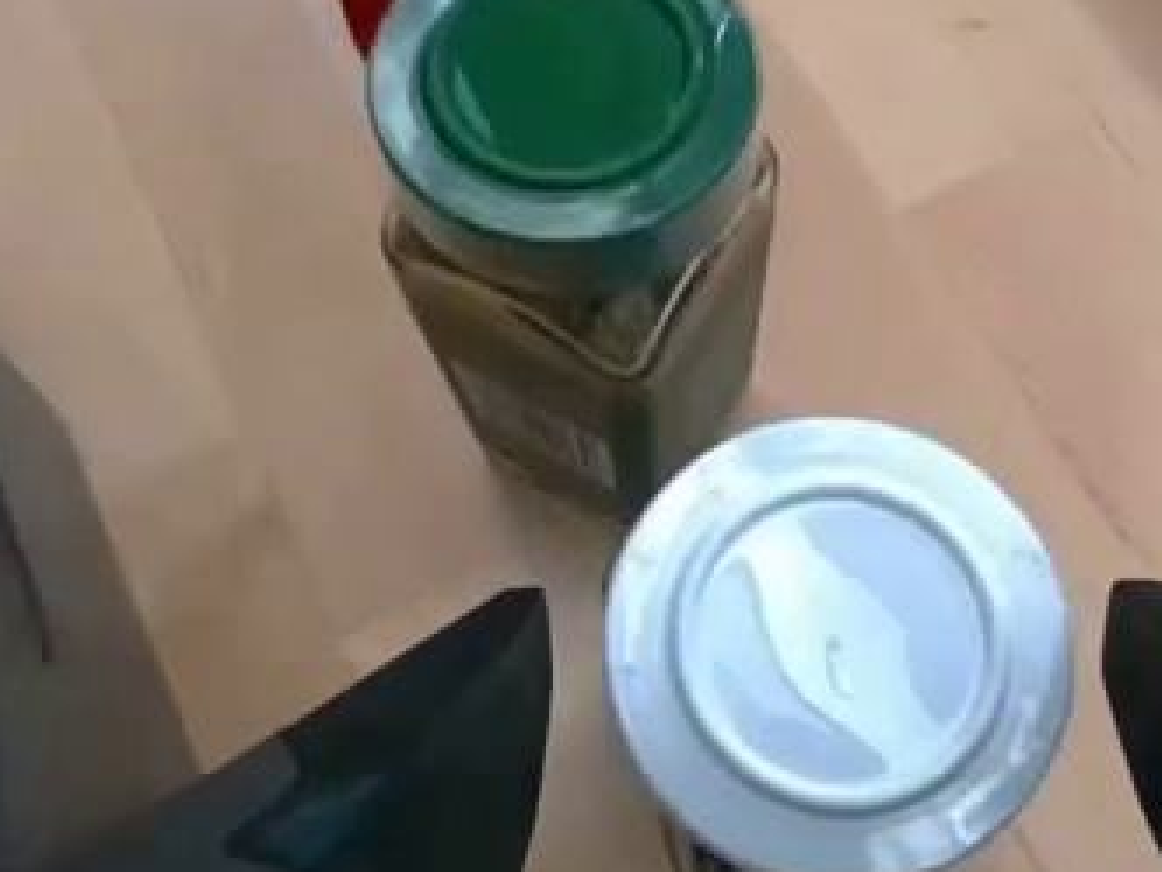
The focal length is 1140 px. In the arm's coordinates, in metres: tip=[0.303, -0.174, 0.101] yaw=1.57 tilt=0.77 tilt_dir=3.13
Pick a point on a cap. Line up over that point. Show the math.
Cap: pixel (834, 604)
Where the gripper would land: (817, 651)
Gap right in the picture ~ 0.002 m
Gap up in the picture ~ 0.005 m
Picture right, in the arm's axes = (cos(yaw), sin(yaw)) = (cos(1.57), sin(1.57)) = (0.001, 1.000)
Picture up, in the arm's axes = (-sin(yaw), cos(yaw)) = (-1.000, 0.001)
Move = gap right * picture right + gap up * picture up = 0.002 * (0.001, 1.000) + 0.005 * (-1.000, 0.001) = (-0.005, 0.002) m
Goal = tip + move = (0.303, -0.174) + (-0.005, 0.002) = (0.298, -0.172) m
Length of the move = sqrt((-0.005)**2 + 0.002**2) = 0.005 m
Already lined up (within 0.02 m)? 0.005 < 0.02, so yes
